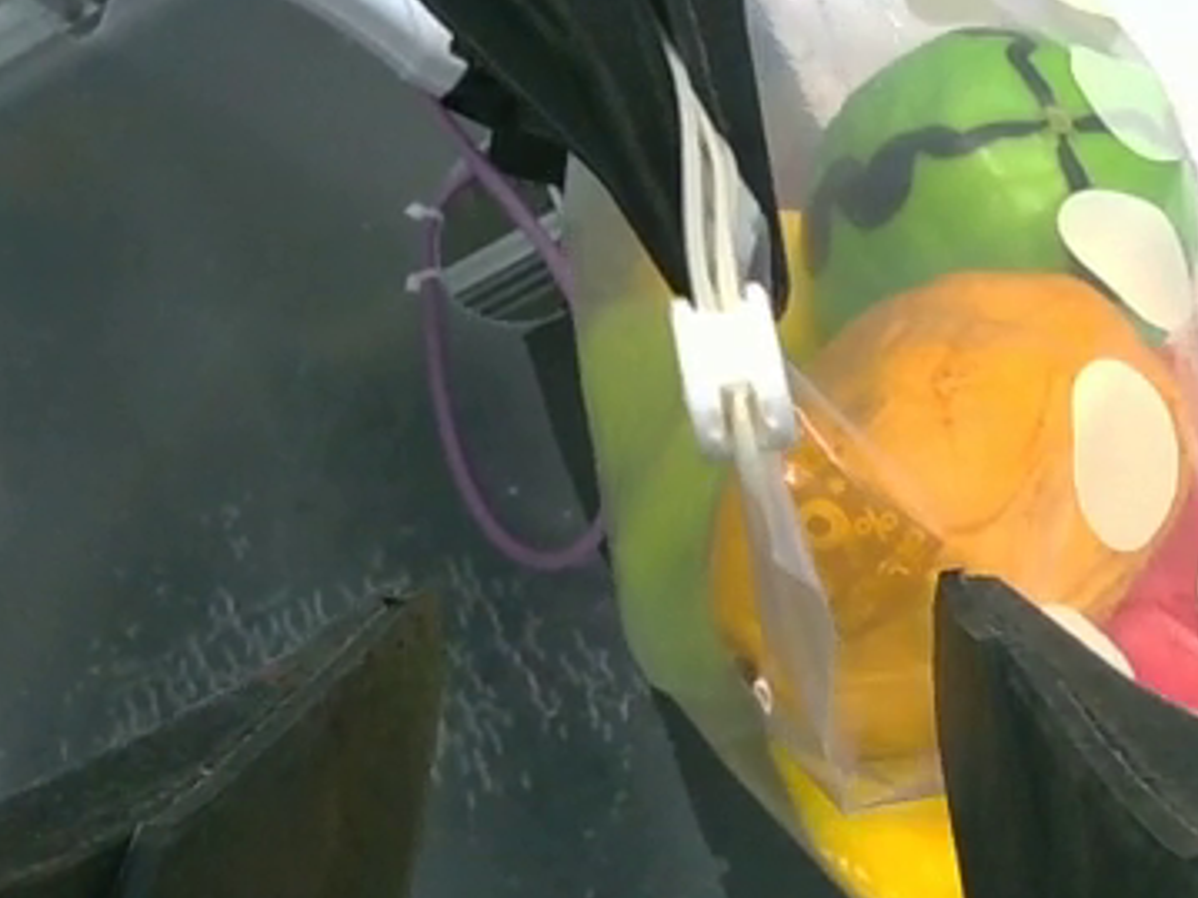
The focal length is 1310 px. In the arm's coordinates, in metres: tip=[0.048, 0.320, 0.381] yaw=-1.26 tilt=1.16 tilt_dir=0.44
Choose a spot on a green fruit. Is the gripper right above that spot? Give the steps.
Green fruit: at (959, 145)
Spot straight below the gripper: (764, 638)
Offset right in the image ≈ 0.027 m
Offset up in the image ≈ 0.083 m
Image right, in the arm's axes = (cos(yaw), sin(yaw)) = (cos(-1.26), sin(-1.26)) = (0.306, -0.952)
Image up, in the arm's axes = (-sin(yaw), cos(yaw)) = (0.952, 0.306)
Move = offset right * image right + offset up * image up = 0.027 * (0.306, -0.952) + 0.083 * (0.952, 0.306) = (0.087, 0.000) m
Target = tip + move = (0.048, 0.320) + (0.087, 0.000) = (0.135, 0.320) m
Length of the move = sqrt(0.087^2 + 0.000^2) = 0.087 m
Lined up (within 0.02 m)? 0.087 >= 0.02, so no
